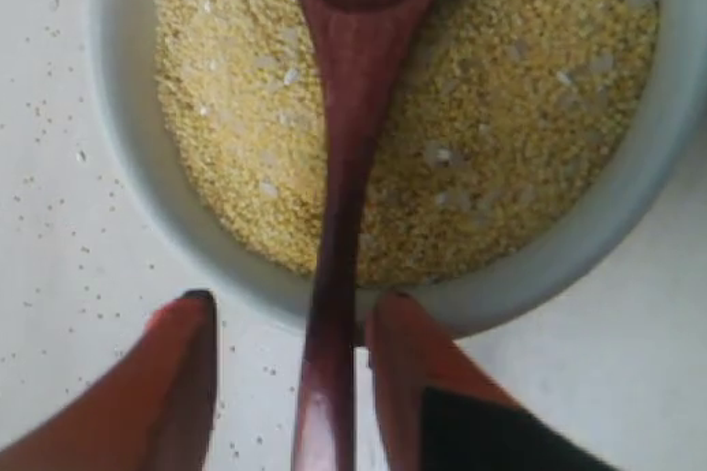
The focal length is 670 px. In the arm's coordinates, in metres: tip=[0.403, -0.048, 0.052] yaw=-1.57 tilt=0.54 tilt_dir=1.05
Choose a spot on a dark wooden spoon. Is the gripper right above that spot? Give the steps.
Dark wooden spoon: pixel (356, 67)
Where the gripper would land: (314, 329)
Gap right in the image ≈ 0.004 m
Gap up in the image ≈ 0.048 m
Image right, in the arm's axes = (cos(yaw), sin(yaw)) = (cos(-1.57), sin(-1.57)) = (0.001, -1.000)
Image up, in the arm's axes = (-sin(yaw), cos(yaw)) = (1.000, 0.001)
Move = gap right × image right + gap up × image up = 0.004 × (0.001, -1.000) + 0.048 × (1.000, 0.001) = (0.048, -0.004) m
Goal = tip + move = (0.403, -0.048) + (0.048, -0.004) = (0.451, -0.052) m
Distance to move = √(0.048² + (-0.004)²) = 0.048 m
Lined up (within 0.02 m)? 0.048 ≥ 0.02, so no
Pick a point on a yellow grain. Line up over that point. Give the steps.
Yellow grain: pixel (527, 108)
Where the gripper would land: (314, 329)
Gap right in the image ≈ 0.034 m
Gap up in the image ≈ 0.041 m
Image right, in the arm's axes = (cos(yaw), sin(yaw)) = (cos(-1.57), sin(-1.57)) = (0.001, -1.000)
Image up, in the arm's axes = (-sin(yaw), cos(yaw)) = (1.000, 0.001)
Move = gap right × image right + gap up × image up = 0.034 × (0.001, -1.000) + 0.041 × (1.000, 0.001) = (0.041, -0.034) m
Goal = tip + move = (0.403, -0.048) + (0.041, -0.034) = (0.444, -0.082) m
Distance to move = √(0.041² + (-0.034)²) = 0.053 m
Lined up already (within 0.02 m)? 0.053 ≥ 0.02, so no
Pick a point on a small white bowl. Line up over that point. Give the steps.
Small white bowl: pixel (133, 149)
Where the gripper would land: (314, 329)
Gap right in the image ≈ -0.052 m
Gap up in the image ≈ 0.030 m
Image right, in the arm's axes = (cos(yaw), sin(yaw)) = (cos(-1.57), sin(-1.57)) = (0.001, -1.000)
Image up, in the arm's axes = (-sin(yaw), cos(yaw)) = (1.000, 0.001)
Move = gap right × image right + gap up × image up = -0.052 × (0.001, -1.000) + 0.030 × (1.000, 0.001) = (0.030, 0.052) m
Goal = tip + move = (0.403, -0.048) + (0.030, 0.052) = (0.433, 0.004) m
Distance to move = √(0.030² + 0.052²) = 0.060 m
Lined up already (within 0.02 m)? 0.060 ≥ 0.02, so no
